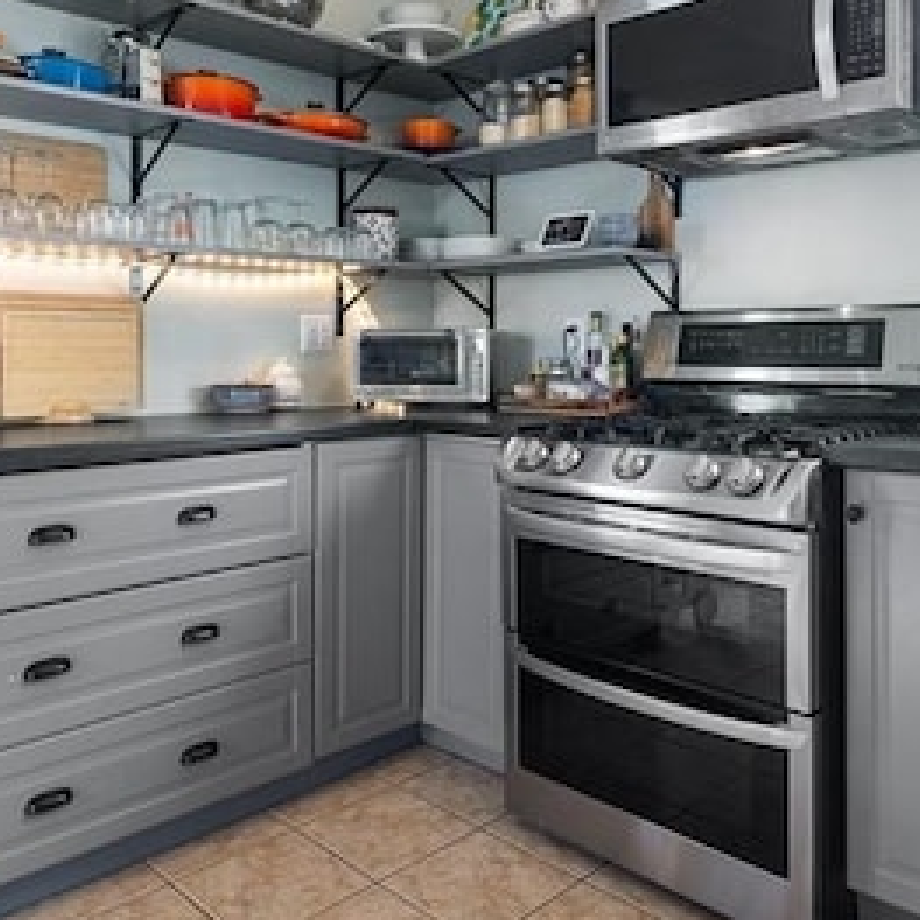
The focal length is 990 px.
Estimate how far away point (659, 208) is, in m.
2.840
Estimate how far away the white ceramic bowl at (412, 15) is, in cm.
308.0
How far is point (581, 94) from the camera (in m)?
2.872
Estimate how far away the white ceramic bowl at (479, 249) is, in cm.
306.2
